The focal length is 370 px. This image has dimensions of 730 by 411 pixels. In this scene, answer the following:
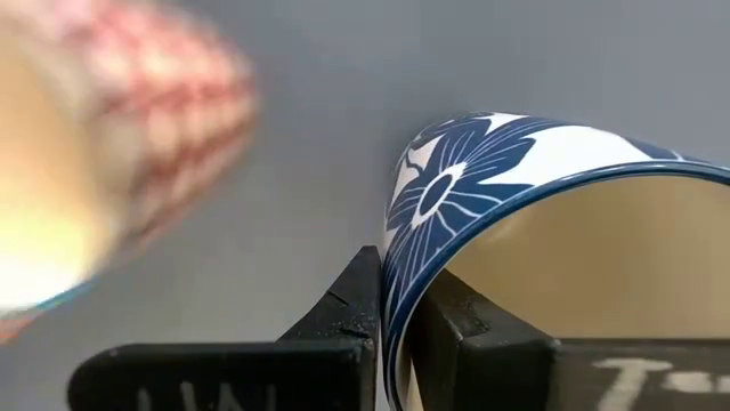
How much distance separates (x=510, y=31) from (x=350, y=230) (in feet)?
0.357

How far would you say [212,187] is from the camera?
175 millimetres

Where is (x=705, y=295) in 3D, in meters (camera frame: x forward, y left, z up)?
(0.106, -0.098, -0.025)

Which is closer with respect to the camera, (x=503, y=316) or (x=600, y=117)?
(x=503, y=316)

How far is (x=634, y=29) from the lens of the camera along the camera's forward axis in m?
0.144

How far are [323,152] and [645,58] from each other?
0.451 feet

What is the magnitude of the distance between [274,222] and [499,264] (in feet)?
0.342

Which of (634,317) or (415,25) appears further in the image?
(415,25)

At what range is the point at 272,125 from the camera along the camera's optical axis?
0.164 metres

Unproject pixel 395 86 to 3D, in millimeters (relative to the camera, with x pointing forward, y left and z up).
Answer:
(156, -12, 51)

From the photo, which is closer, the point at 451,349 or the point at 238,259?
the point at 451,349

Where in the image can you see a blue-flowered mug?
(548,206)

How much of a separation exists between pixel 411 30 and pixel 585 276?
0.112 meters

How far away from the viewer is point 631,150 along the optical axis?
0.075m

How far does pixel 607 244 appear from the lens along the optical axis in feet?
0.393

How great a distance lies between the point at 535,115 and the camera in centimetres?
15.8

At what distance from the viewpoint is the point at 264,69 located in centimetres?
15.6

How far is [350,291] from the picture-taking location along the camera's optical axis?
0.076 meters
